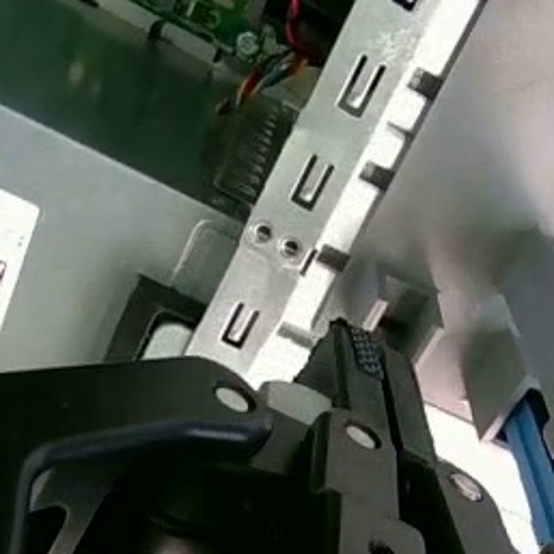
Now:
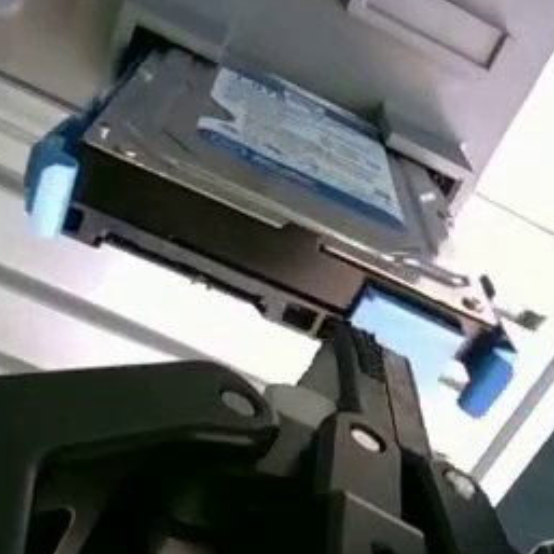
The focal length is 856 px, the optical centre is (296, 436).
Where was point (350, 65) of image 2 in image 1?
out of view
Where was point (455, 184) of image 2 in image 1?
out of view
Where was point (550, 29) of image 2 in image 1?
out of view
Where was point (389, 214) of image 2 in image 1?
out of view
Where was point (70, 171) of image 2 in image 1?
out of view
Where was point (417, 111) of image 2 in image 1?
out of view
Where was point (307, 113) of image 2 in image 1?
out of view
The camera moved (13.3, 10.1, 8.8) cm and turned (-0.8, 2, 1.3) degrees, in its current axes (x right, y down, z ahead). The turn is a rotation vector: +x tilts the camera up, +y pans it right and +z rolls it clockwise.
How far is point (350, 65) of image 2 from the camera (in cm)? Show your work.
In image 1: out of view, so can't triangulate
Depth by eye ≈ 30.2 cm
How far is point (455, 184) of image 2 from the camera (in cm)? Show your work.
In image 1: out of view, so can't triangulate
Depth by eye ≈ 29.0 cm
